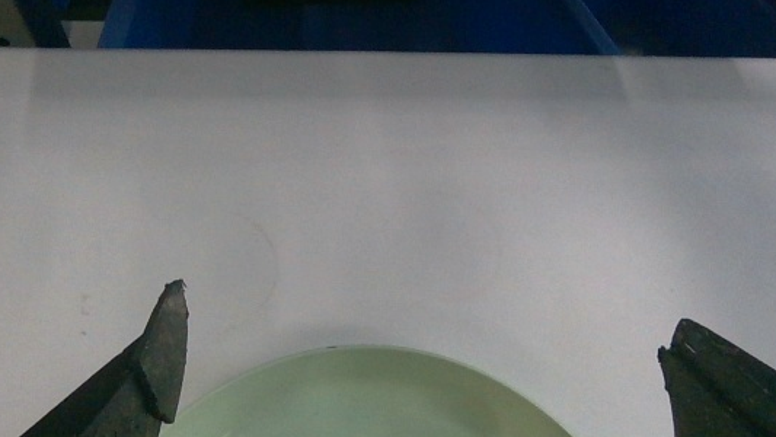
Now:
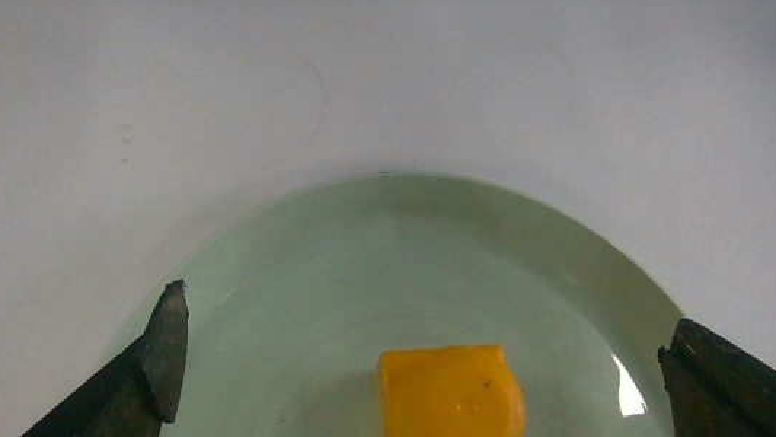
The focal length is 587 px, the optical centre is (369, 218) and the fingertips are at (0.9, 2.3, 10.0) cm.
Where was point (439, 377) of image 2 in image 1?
out of view
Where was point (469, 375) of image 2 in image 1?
out of view
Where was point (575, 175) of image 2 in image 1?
[507, 336]
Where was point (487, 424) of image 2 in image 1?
out of view
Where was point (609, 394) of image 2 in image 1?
out of view
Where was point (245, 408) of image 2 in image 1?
out of view
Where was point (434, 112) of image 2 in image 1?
[377, 277]
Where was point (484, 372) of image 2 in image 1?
out of view
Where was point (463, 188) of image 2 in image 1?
[408, 359]
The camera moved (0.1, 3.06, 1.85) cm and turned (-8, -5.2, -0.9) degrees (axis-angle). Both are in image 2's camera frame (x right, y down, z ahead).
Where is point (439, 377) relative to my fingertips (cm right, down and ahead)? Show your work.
In image 1: out of view, so can't triangulate
Depth by eye ≈ 12.3 cm
Right of the camera = (x − centre x) × depth / focal length = (439 − 369) × 12.3 / 587 = 1.5 cm
Down from the camera = (y − centre y) × depth / focal length = (377 − 218) × 12.3 / 587 = 3.3 cm
Offset = (right, down, depth) − fingertips = (1.5, 3.3, 12.3) − (0.9, 2.3, 10.0) = (0.6, 1.0, 2.3) cm
Is that point where the fingertips would close? no
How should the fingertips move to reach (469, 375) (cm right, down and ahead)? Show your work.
In image 1: out of view, so can't triangulate
Depth by eye ≈ 12.3 cm
Right of the camera = (x − centre x) × depth / focal length = (469 − 369) × 12.3 / 587 = 2.1 cm
Down from the camera = (y − centre y) × depth / focal length = (375 − 218) × 12.3 / 587 = 3.3 cm
Offset = (right, down, depth) − fingertips = (2.1, 3.3, 12.3) − (0.9, 2.3, 10.0) = (1.2, 1.0, 2.3) cm
Is that point where the fingertips would close? no
